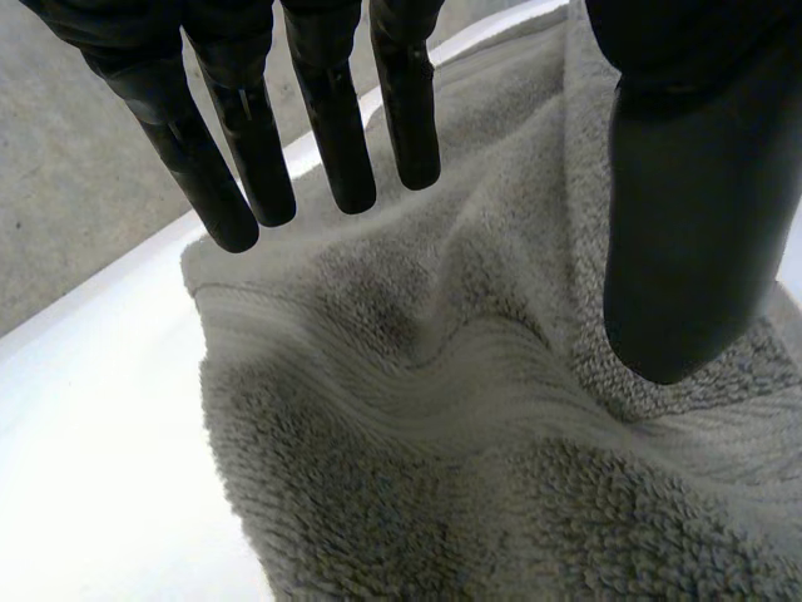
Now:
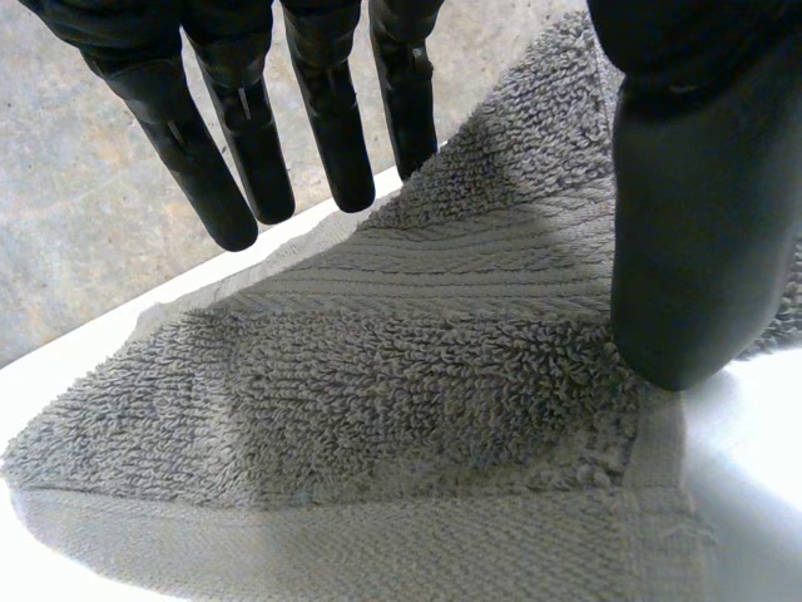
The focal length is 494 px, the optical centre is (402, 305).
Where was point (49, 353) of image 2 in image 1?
out of view
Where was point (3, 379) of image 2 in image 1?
out of view
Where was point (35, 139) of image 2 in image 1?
out of view
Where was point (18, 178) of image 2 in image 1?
out of view
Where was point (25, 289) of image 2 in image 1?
out of view
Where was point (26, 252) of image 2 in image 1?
out of view
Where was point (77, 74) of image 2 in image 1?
out of view
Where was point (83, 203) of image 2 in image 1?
out of view
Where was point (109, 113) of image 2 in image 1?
out of view
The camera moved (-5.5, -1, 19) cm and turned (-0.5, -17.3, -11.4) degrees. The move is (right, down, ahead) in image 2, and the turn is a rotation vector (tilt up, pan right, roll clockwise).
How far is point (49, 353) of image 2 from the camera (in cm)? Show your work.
Match in image 1: out of view, so can't triangulate
Depth by eye ≈ 50.0 cm
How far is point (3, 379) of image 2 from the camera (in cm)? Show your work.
Match in image 1: out of view, so can't triangulate
Depth by eye ≈ 48.1 cm
